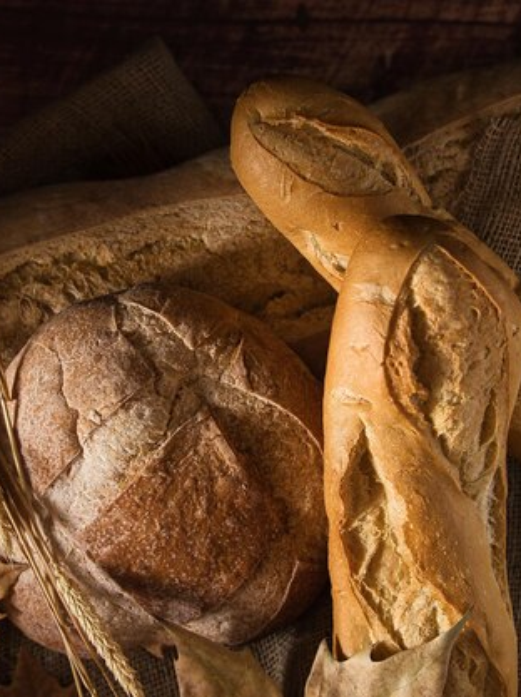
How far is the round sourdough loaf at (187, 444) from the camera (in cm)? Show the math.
Opposite edges: (144, 285), (144, 641)
True span ≈ 17.0 cm
Span in pixels = 641 − 285 = 356 px
Focal length ≈ 1290 px
Depth = focal length × true span ÷ span in pixels = 1290 × 17.0 ÷ 356 = 61.6 cm
